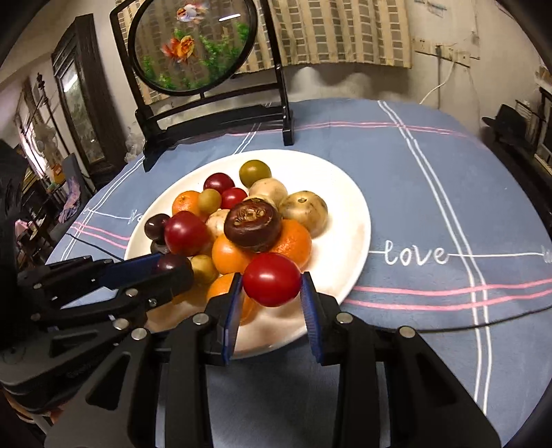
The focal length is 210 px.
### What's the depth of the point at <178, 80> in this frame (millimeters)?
346

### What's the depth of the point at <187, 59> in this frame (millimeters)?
309

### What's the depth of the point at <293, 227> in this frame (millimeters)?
163

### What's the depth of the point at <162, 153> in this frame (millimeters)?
478

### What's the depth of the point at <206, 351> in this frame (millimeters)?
64

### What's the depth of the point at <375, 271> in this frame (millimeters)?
164

